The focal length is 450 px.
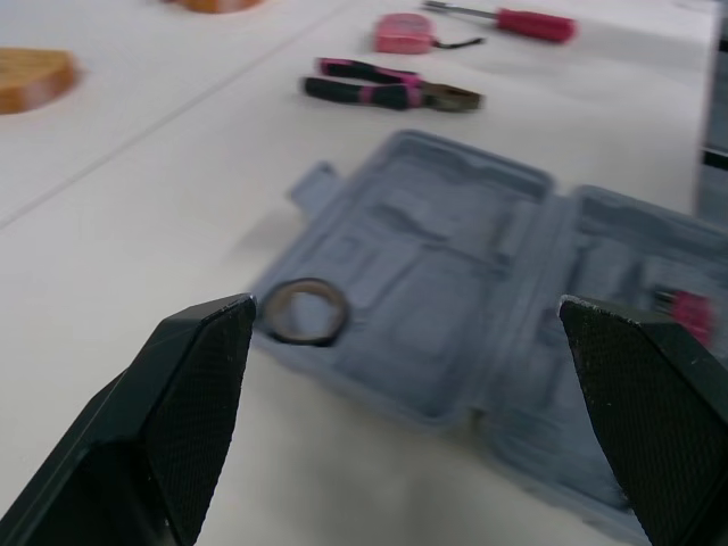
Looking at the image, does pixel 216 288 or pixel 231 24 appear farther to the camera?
pixel 231 24

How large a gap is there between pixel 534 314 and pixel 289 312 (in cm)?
12.5

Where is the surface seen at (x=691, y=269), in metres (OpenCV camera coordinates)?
(0.187, -0.002, 0.251)

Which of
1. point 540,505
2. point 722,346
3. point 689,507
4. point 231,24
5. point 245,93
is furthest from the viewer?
point 231,24

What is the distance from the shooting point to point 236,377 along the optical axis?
0.09 m

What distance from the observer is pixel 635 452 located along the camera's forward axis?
7.3 centimetres

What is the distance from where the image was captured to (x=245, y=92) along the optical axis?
398mm

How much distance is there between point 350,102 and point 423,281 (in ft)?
0.67

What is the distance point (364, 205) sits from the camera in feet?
0.93

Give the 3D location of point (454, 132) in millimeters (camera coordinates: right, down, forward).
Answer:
(73, -113, 359)

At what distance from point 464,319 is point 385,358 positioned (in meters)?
0.05

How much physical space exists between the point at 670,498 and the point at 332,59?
417mm

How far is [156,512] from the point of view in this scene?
0.198 ft

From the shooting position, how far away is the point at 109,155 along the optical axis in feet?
1.11

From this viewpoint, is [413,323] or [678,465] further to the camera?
[413,323]

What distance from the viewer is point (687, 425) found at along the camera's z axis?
0.06 metres

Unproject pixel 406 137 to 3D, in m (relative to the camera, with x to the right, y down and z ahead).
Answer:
(0.031, -0.098, 0.323)

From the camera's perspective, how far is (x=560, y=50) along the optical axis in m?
0.46

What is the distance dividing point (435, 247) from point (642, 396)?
19.5cm

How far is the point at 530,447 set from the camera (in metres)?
0.18

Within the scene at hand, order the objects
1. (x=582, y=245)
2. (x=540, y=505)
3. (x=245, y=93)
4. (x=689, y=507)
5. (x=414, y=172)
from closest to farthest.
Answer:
1. (x=689, y=507)
2. (x=540, y=505)
3. (x=582, y=245)
4. (x=414, y=172)
5. (x=245, y=93)

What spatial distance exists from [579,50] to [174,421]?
1.773 ft

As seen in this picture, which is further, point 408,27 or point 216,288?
point 408,27
